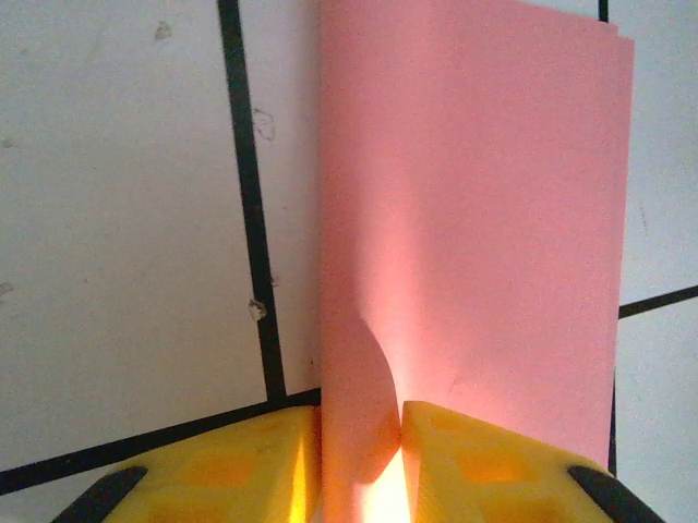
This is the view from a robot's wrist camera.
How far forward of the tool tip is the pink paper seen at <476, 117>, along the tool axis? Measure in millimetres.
The pink paper seen at <476, 117> is 29 mm ahead.
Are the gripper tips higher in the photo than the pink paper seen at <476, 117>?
No.
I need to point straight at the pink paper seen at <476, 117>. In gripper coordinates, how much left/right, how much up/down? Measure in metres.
Aligning the claw with the pink paper seen at <476, 117> in gripper coordinates takes 0.026 m to the right and 0.059 m up.
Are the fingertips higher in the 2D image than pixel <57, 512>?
Yes.
